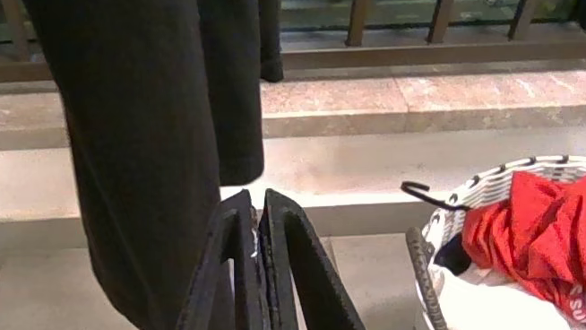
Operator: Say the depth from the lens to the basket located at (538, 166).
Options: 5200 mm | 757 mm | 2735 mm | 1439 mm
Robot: 757 mm
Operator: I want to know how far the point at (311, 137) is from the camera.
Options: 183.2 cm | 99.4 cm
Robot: 99.4 cm
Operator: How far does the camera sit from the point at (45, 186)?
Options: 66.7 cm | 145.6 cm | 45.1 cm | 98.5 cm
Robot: 98.5 cm
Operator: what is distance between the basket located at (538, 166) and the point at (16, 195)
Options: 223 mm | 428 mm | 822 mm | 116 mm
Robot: 822 mm
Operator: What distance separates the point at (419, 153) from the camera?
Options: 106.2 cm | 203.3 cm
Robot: 106.2 cm
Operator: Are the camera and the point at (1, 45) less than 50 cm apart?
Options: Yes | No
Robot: No
